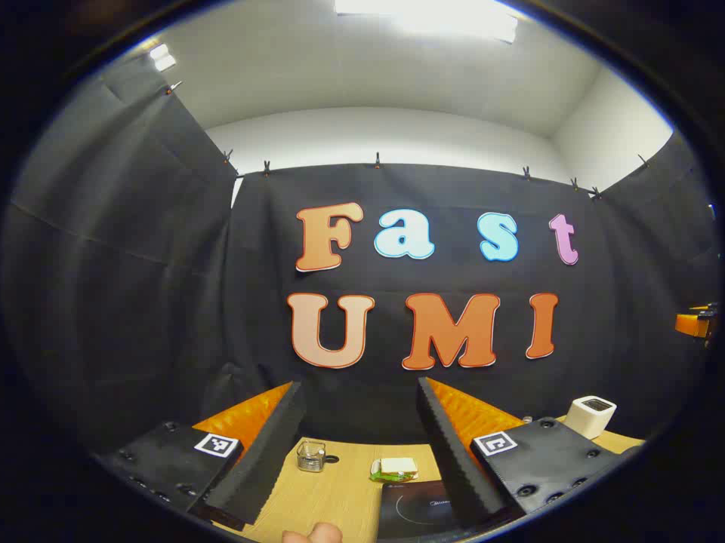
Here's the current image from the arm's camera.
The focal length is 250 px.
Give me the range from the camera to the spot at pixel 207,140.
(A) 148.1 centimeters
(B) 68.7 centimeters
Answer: B
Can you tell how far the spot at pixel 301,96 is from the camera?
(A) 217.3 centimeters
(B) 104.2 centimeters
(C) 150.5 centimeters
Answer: C
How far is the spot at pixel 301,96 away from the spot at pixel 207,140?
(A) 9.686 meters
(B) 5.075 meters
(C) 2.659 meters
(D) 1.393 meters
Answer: D
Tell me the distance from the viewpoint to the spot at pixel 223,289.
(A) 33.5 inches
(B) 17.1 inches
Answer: A
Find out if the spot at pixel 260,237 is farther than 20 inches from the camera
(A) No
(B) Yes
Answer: B
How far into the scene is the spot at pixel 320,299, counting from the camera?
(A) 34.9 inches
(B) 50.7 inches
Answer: A
